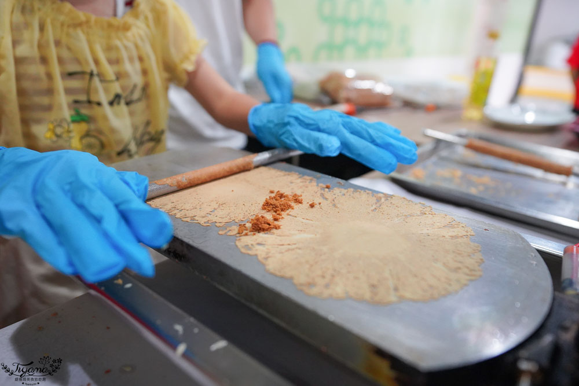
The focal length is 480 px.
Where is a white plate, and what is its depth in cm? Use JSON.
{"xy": [528, 117], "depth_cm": 93.9}
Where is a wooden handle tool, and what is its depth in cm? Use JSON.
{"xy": [217, 172], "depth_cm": 48.4}
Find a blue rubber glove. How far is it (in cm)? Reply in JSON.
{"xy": [331, 135], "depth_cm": 54.0}
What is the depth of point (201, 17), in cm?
95.6
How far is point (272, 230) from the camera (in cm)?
39.1
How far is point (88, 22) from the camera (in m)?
0.575
